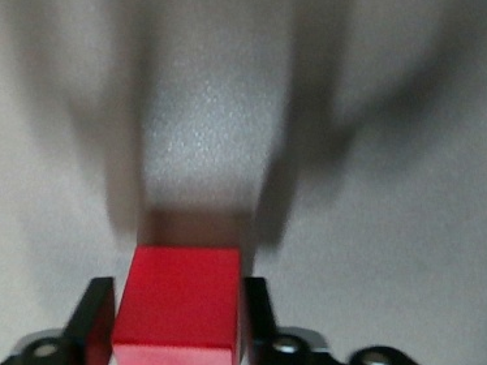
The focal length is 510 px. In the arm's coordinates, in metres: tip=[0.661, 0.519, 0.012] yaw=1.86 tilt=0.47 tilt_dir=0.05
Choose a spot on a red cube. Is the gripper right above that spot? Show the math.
Red cube: at (180, 314)
Going straight down, the gripper lands at: (178, 303)
Error right in the image: about 0.004 m
Error up in the image: about 0.017 m (measured parallel to the ground, though from here the point appears below the landing spot)
Image right, in the arm's axes = (cos(yaw), sin(yaw)) = (cos(1.86), sin(1.86)) = (-0.285, 0.958)
Image up, in the arm's axes = (-sin(yaw), cos(yaw)) = (-0.958, -0.285)
Move = error right * image right + error up * image up = 0.004 * (-0.285, 0.958) + 0.017 * (-0.958, -0.285) = (-0.017, -0.001) m
Goal = tip + move = (0.661, 0.519) + (-0.017, -0.001) = (0.644, 0.518) m
Length of the move = sqrt((-0.017)^2 + (-0.001)^2) = 0.017 m
Lined up (within 0.02 m)? 0.017 < 0.02, so yes
